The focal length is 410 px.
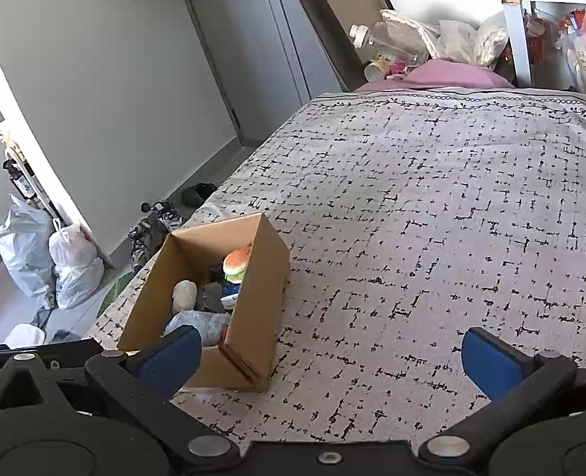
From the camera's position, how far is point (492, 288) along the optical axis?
404 millimetres

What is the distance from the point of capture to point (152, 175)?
1699 millimetres

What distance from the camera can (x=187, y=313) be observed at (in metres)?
0.457

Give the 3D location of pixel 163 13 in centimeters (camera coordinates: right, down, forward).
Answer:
(-60.1, -99.0, 155.8)

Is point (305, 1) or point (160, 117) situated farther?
point (160, 117)

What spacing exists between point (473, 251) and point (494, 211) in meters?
0.080

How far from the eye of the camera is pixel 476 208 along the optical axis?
1.655 feet

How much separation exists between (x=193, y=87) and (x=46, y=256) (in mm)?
1012

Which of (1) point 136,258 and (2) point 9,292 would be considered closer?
(1) point 136,258

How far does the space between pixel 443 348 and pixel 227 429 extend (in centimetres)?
23.9

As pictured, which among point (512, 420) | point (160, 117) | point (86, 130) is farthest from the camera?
point (160, 117)

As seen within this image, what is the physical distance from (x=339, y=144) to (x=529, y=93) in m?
0.405

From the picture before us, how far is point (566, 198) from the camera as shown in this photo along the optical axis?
45.4 centimetres

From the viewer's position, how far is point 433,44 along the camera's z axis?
919 millimetres

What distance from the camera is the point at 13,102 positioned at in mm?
1159

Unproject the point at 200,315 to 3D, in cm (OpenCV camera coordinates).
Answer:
(-10.6, 8.7, 45.1)

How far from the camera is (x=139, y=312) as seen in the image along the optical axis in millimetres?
471

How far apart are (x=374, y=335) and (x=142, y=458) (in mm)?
390

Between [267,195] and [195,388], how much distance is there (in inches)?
15.26

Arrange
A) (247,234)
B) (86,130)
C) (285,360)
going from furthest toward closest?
(86,130) → (247,234) → (285,360)

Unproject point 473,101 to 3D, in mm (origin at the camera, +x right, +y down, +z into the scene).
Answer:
(362, -279, 735)

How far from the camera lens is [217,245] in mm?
555

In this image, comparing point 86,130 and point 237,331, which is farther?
point 86,130
